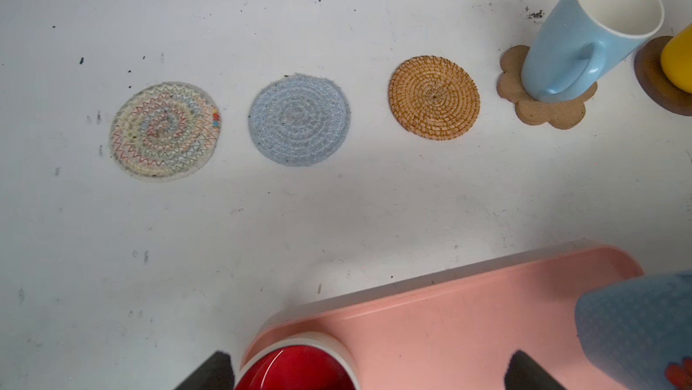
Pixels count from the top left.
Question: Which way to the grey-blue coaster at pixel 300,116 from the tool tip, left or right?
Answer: left

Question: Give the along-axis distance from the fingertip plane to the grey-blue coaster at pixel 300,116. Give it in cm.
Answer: about 25.5cm

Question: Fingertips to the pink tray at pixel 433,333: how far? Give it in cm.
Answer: about 18.7cm

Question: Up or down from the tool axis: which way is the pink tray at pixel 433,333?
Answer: down

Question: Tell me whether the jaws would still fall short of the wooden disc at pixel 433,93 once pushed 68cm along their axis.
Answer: no

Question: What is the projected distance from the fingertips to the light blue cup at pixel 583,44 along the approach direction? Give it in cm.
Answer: about 23.0cm

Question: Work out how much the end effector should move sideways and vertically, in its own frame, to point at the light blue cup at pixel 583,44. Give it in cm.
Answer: right 19.5cm and up 8.5cm

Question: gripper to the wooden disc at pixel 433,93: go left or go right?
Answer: right

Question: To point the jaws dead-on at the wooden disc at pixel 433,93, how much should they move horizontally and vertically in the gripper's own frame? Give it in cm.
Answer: right 7.9cm and up 3.7cm

